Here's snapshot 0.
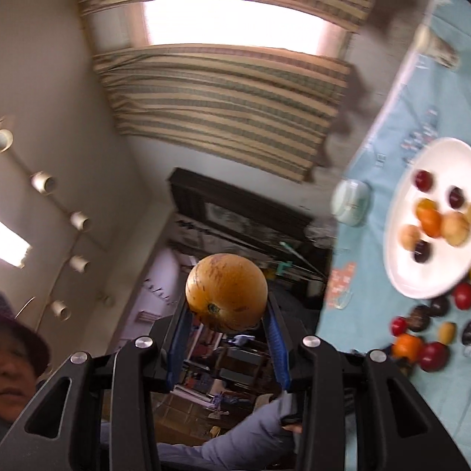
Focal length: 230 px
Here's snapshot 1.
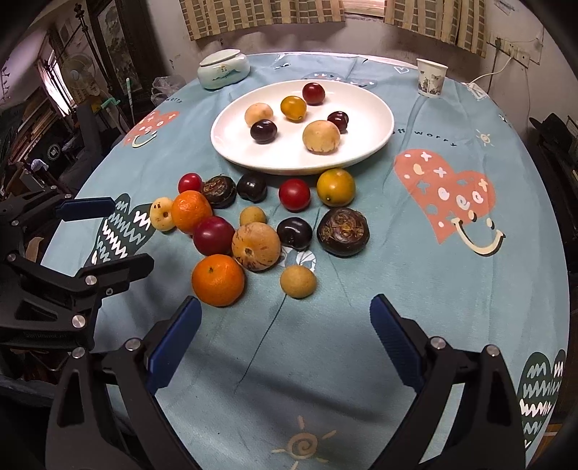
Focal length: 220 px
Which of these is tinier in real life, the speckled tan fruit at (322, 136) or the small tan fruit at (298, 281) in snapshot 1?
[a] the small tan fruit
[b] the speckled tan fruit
[a] the small tan fruit

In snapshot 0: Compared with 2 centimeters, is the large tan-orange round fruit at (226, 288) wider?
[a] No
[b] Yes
[b] Yes

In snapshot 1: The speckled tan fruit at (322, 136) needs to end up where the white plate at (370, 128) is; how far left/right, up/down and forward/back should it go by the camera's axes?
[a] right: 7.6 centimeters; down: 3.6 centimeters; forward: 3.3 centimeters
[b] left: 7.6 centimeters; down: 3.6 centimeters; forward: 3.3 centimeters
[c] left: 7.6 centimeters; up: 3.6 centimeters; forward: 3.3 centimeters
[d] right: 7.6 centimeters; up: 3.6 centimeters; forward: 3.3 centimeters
[d] right: 7.6 centimeters; up: 3.6 centimeters; forward: 3.3 centimeters

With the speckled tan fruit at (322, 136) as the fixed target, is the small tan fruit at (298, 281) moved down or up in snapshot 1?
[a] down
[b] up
[b] up

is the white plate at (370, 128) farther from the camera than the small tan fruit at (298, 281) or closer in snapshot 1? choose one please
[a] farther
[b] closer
[a] farther

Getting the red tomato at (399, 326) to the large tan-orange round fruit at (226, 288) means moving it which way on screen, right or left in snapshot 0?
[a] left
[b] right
[a] left

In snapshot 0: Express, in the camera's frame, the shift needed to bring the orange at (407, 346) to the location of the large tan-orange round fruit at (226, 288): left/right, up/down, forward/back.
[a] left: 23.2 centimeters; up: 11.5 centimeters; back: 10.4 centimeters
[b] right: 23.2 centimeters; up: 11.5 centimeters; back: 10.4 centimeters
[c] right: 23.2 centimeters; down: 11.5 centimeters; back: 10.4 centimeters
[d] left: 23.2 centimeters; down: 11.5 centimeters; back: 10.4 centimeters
[a] left: 23.2 centimeters; up: 11.5 centimeters; back: 10.4 centimeters

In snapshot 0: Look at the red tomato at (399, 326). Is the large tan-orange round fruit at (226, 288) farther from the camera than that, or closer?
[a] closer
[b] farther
[a] closer

